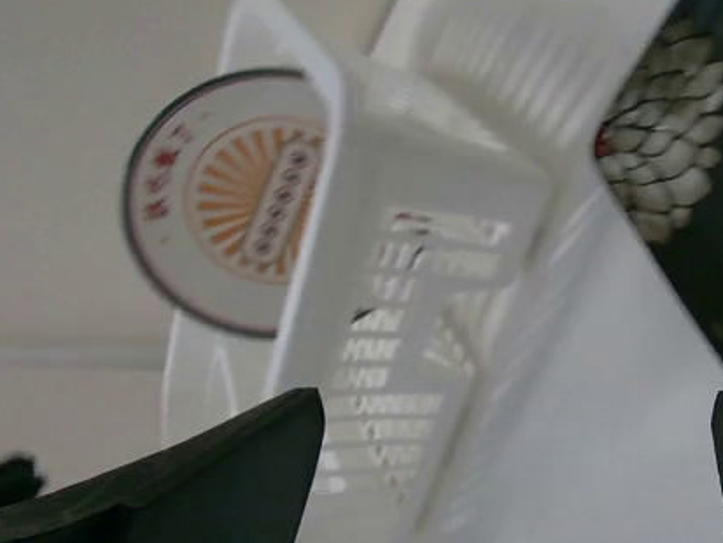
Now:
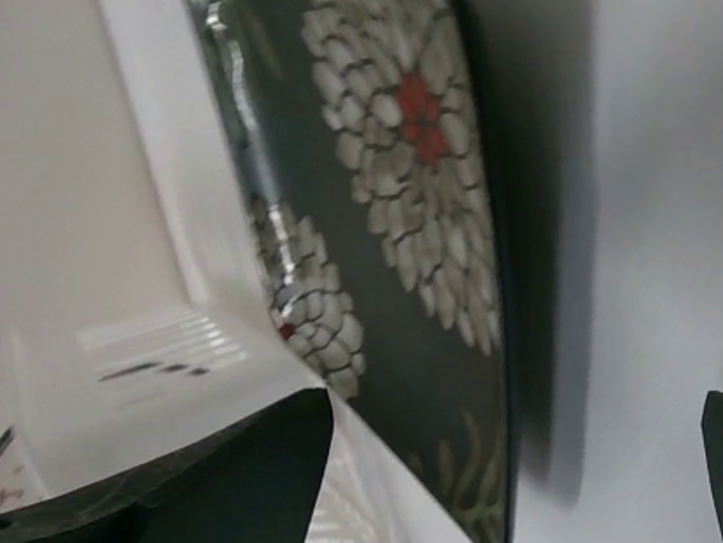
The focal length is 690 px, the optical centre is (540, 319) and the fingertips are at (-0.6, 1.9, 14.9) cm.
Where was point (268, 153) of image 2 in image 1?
out of view
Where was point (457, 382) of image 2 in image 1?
out of view
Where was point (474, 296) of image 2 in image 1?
out of view
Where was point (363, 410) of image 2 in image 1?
[665, 258]
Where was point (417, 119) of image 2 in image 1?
out of view
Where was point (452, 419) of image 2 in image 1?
out of view
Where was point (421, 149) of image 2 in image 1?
out of view
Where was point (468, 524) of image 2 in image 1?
out of view
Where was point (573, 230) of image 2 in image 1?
out of view
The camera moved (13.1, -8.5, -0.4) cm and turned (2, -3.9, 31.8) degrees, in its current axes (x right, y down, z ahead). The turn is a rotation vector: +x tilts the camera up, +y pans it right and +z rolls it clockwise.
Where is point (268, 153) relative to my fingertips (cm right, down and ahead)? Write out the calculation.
Match in image 1: out of view, so can't triangulate
Depth by eye ≈ 28.7 cm
Right of the camera = (x − centre x) × depth / focal length = (268 − 540) × 28.7 / 690 = -11.3 cm
Down from the camera = (y − centre y) × depth / focal length = (153 − 319) × 28.7 / 690 = -6.9 cm
Offset = (right, down, depth) − fingertips = (-11.3, -6.9, 28.7) − (-0.6, 1.9, 14.9) = (-10.7, -8.8, 13.8) cm
Between the fingers? no
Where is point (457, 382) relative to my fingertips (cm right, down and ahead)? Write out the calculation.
Match in image 1: out of view, so can't triangulate
Depth by eye ≈ 23.8 cm
Right of the camera = (x − centre x) × depth / focal length = (457 − 540) × 23.8 / 690 = -2.9 cm
Down from the camera = (y − centre y) × depth / focal length = (382 − 319) × 23.8 / 690 = 2.2 cm
Offset = (right, down, depth) − fingertips = (-2.9, 2.2, 23.8) − (-0.6, 1.9, 14.9) = (-2.3, 0.3, 8.9) cm
Between the fingers? no
